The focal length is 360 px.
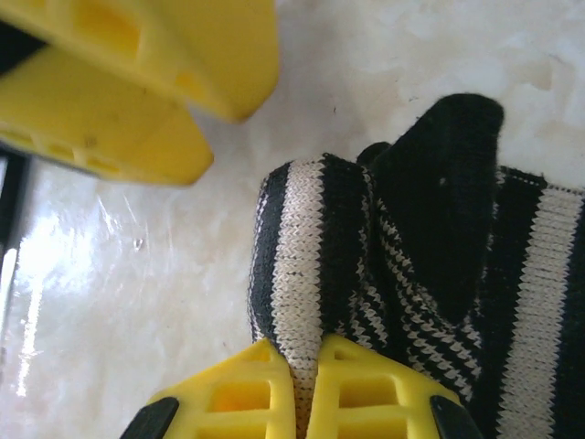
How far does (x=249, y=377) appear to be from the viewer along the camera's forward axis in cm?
7.0

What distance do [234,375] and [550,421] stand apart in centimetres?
7.5

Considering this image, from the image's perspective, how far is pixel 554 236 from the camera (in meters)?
0.093

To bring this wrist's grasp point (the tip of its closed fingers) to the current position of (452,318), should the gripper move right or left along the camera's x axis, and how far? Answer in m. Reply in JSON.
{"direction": "right", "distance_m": 0.036}

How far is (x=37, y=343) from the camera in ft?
0.565

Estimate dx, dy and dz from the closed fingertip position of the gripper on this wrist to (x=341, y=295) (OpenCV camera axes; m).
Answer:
(0.010, -0.019, -0.014)

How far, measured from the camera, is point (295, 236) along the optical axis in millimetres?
82

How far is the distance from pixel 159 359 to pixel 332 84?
13.3 centimetres

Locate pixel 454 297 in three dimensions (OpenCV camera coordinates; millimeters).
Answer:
(38, 17, 84)

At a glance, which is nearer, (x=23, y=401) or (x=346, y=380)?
(x=346, y=380)

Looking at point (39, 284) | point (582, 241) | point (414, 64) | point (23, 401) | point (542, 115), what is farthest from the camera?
point (39, 284)

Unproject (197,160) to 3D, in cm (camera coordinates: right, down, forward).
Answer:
(-3.1, -2.1, 11.8)

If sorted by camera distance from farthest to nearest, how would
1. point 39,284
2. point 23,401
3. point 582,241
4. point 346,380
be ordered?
point 39,284, point 23,401, point 582,241, point 346,380

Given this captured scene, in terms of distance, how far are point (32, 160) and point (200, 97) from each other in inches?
8.98

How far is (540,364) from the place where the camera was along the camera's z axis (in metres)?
0.086

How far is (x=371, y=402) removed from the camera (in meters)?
0.071

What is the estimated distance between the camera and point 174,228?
0.162 m

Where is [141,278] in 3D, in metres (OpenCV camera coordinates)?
(-0.067, 0.024, 0.159)

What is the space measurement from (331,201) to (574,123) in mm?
87

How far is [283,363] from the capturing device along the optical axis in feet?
0.255

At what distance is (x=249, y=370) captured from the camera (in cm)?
7.3

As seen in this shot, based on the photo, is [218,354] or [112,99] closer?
[112,99]

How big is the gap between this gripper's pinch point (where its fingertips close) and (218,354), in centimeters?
4.9

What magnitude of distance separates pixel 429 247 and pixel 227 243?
0.084 m

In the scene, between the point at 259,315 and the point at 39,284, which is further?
the point at 39,284

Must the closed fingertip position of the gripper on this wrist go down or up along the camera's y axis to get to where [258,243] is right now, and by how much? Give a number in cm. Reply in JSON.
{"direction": "up", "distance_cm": 3.0}

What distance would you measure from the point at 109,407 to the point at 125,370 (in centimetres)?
1.5
